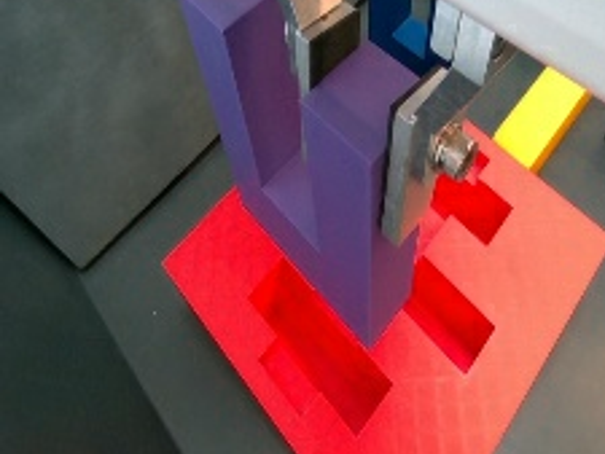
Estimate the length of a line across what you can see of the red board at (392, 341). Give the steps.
Physical size ≈ 23.6 cm
Edges: (278, 425), (574, 210)
Size in pixels = √((574 - 278)² + (425 - 210)²) = 366 px
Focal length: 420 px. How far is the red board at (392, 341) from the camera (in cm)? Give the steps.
Depth = focal length · physical size / size in pixels = 420 · 23.6 / 366 = 27.1 cm
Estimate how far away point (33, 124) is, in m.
0.339
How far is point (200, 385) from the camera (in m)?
0.328
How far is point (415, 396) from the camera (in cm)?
26.2
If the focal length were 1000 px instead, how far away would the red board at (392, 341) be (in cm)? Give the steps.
Depth = focal length · physical size / size in pixels = 1000 · 23.6 / 366 = 64.5 cm
